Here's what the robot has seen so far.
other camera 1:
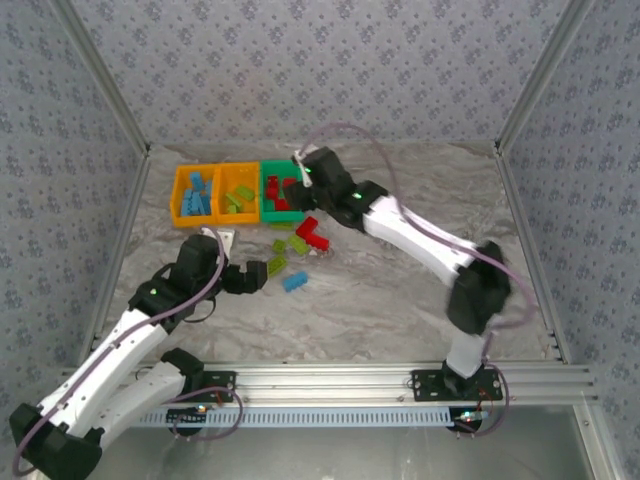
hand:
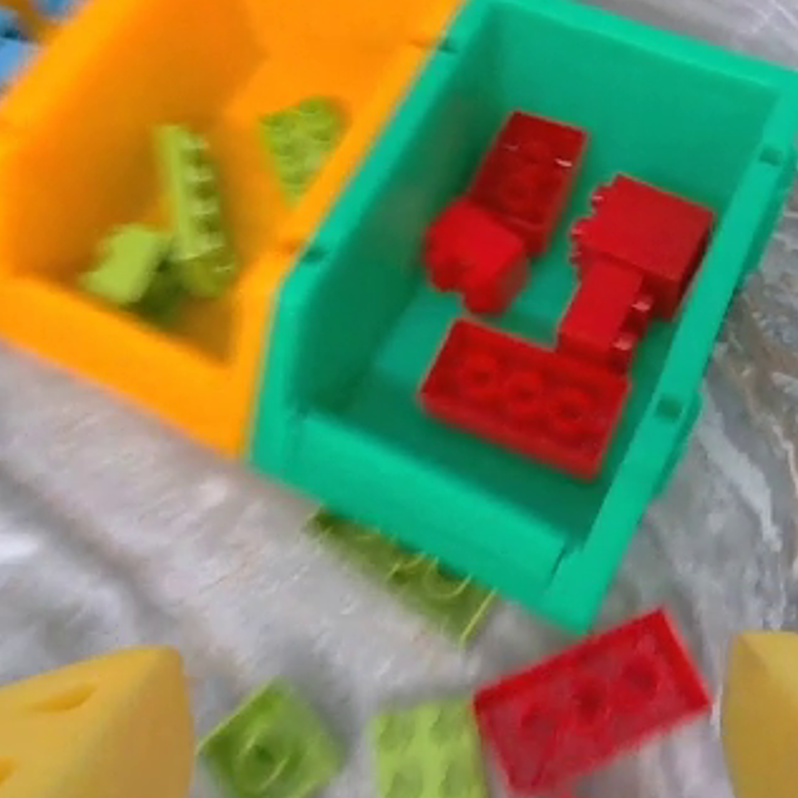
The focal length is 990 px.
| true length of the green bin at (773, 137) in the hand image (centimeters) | 18.5 |
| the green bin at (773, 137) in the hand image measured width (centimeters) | 11.9 |
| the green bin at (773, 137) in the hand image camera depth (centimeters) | 30.0 |
